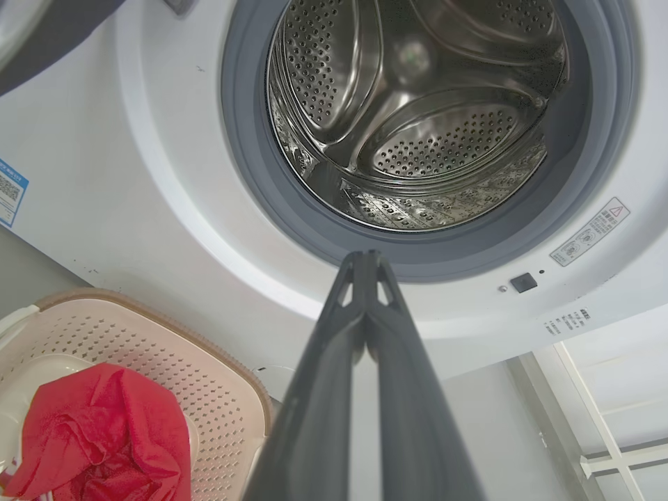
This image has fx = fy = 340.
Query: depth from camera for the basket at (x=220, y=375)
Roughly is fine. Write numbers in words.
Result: Forty-six centimetres
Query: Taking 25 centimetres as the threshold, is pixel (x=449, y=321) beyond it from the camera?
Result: Yes
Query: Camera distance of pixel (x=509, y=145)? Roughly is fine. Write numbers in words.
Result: Sixty-six centimetres
